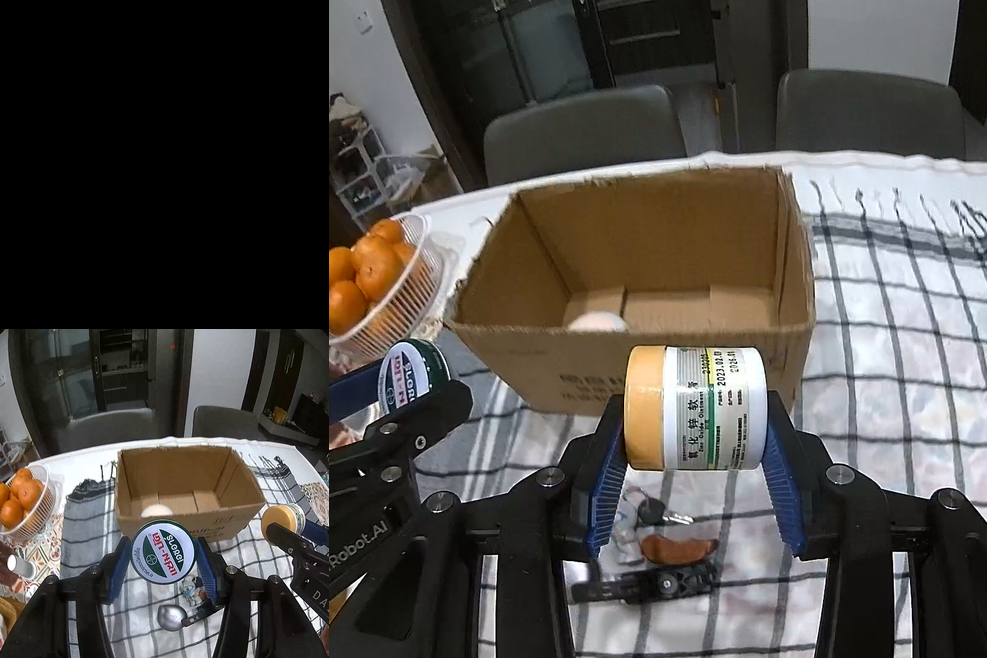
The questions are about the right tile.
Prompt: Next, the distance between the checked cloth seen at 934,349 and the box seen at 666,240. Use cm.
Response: 28.0 centimetres.

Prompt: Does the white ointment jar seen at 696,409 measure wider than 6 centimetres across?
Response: Nope.

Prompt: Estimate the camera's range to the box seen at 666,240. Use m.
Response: 0.336 metres.

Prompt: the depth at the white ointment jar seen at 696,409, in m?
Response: 0.099 metres.

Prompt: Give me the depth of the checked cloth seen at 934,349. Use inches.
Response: 12.6 inches.

